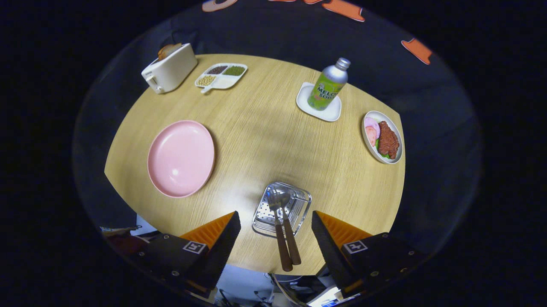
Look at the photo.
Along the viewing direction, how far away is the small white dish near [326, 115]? 35.5 centimeters
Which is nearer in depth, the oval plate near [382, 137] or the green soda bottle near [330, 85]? the green soda bottle
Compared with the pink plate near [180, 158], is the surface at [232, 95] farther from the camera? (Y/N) Y
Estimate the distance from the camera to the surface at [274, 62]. 40.4 centimeters
